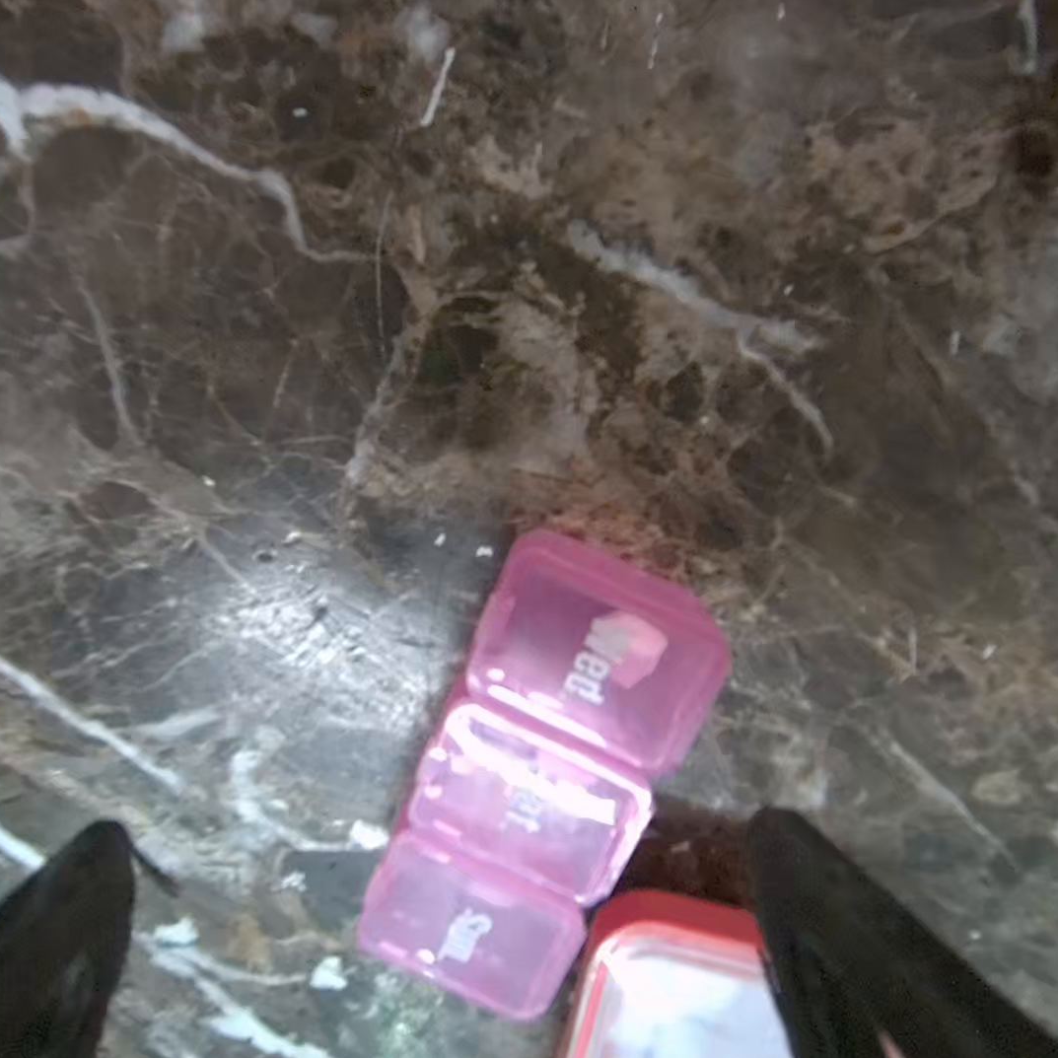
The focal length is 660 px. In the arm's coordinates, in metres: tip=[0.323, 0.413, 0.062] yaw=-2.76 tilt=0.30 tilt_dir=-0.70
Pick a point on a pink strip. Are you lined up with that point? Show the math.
Pink strip: pixel (544, 766)
Spot straight below the gripper: (468, 741)
Offset right in the image: about 0.014 m
Offset up in the image: about -0.003 m
Image right, in the arm's axes = (cos(yaw), sin(yaw)) = (cos(-2.76), sin(-2.76)) = (-0.928, -0.372)
Image up, in the arm's axes = (-sin(yaw), cos(yaw)) = (0.372, -0.928)
Move = offset right * image right + offset up * image up = 0.014 * (-0.928, -0.372) + (-0.003) * (0.372, -0.928) = (-0.014, -0.002) m
New position = tip + move = (0.323, 0.413) + (-0.014, -0.002) = (0.309, 0.411) m
Distance to move = sqrt((-0.014)^2 + (-0.002)^2) = 0.014 m
Lined up (within 0.02 m)? 0.014 < 0.02, so yes
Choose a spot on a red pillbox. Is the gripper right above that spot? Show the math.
Red pillbox: pixel (667, 984)
Spot straight below the gripper: (468, 741)
Offset right in the image: about 0.039 m
Offset up in the image: about -0.050 m
Image right, in the arm's axes = (cos(yaw), sin(yaw)) = (cos(-2.76), sin(-2.76)) = (-0.928, -0.372)
Image up, in the arm's axes = (-sin(yaw), cos(yaw)) = (0.372, -0.928)
Move = offset right * image right + offset up * image up = 0.039 * (-0.928, -0.372) + (-0.050) * (0.372, -0.928) = (-0.055, 0.032) m
New position = tip + move = (0.323, 0.413) + (-0.055, 0.032) = (0.268, 0.445) m
Distance to move = sqrt((-0.055)^2 + 0.032^2) = 0.064 m
Lined up (within 0.02 m)? 0.064 >= 0.02, so no
